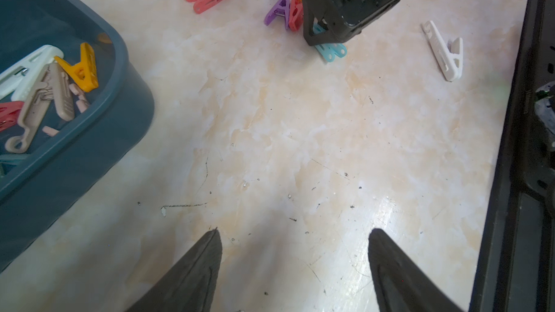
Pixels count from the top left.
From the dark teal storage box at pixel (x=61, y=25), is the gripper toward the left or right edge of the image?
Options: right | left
right
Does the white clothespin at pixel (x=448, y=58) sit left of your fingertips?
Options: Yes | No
No
